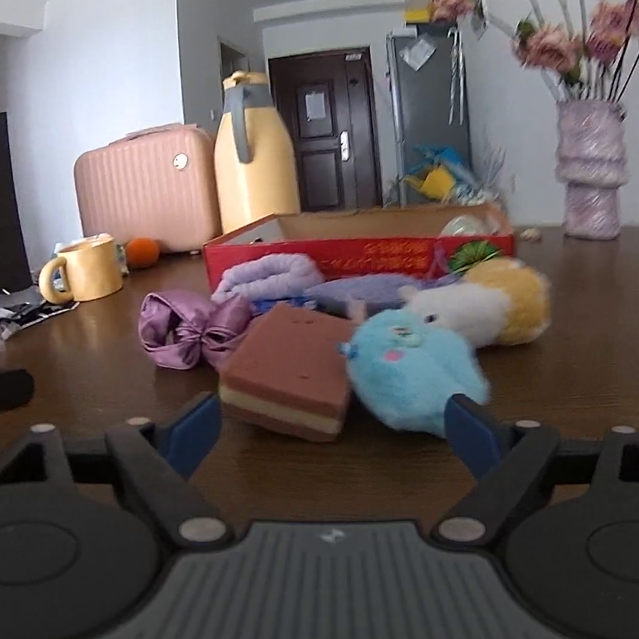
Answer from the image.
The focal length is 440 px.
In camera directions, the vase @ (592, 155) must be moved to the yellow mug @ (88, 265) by 78.4 cm to the left, 19.0 cm down and 5.6 cm back.
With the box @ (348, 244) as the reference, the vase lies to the right in the picture.
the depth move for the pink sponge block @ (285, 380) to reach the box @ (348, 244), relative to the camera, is farther
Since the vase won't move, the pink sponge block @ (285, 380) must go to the right in the image to meet it.
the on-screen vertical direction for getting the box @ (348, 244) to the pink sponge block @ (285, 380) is down
